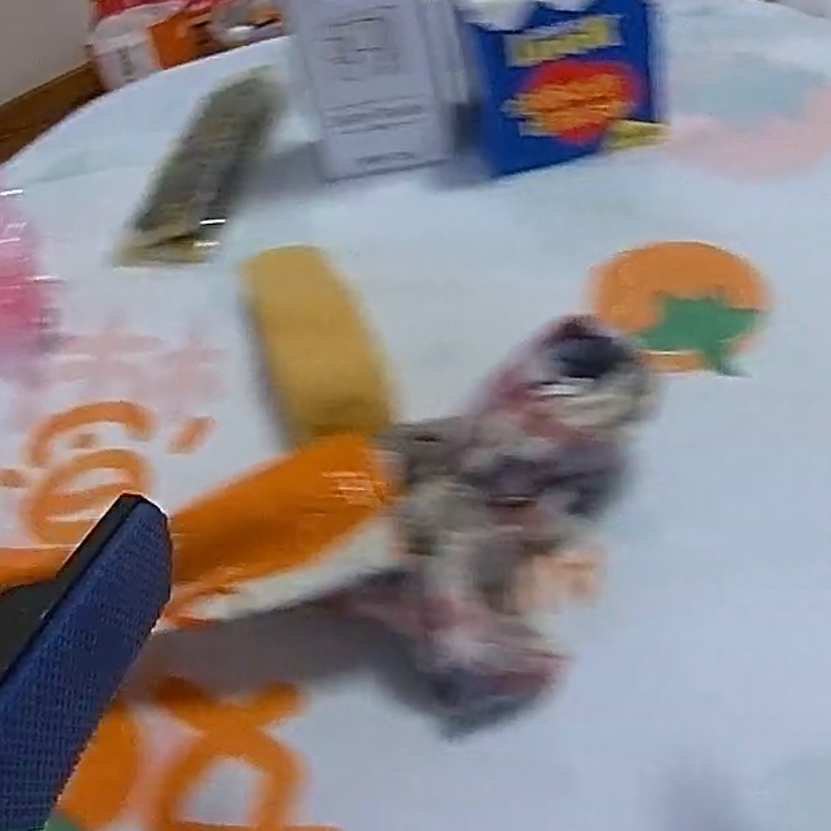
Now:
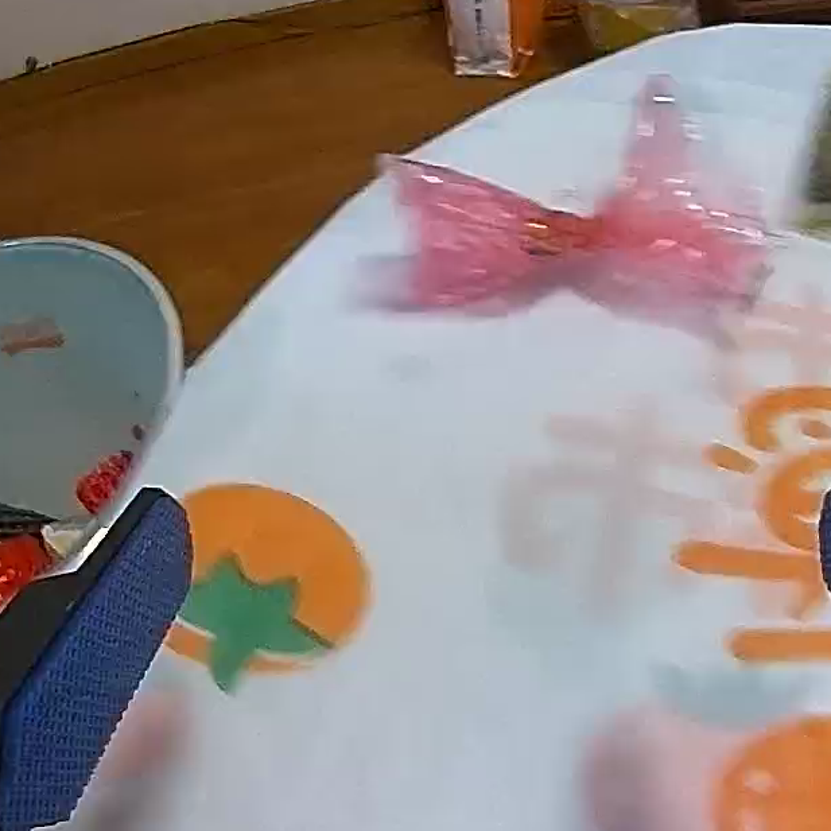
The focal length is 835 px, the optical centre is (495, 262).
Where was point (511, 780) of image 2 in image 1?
out of view
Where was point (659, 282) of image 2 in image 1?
out of view
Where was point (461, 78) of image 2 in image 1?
hidden
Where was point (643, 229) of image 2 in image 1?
out of view
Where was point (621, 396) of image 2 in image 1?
out of view
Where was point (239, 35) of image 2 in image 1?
out of view
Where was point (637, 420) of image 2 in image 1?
out of view
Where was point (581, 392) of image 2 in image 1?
out of view
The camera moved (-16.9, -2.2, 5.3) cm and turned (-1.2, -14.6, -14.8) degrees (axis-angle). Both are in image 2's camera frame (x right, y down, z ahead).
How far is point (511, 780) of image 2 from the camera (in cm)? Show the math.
In image 1: out of view, so can't triangulate
Estimated depth: about 15.0 cm
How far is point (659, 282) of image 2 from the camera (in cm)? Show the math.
In image 1: out of view, so can't triangulate
Estimated depth: about 26.5 cm
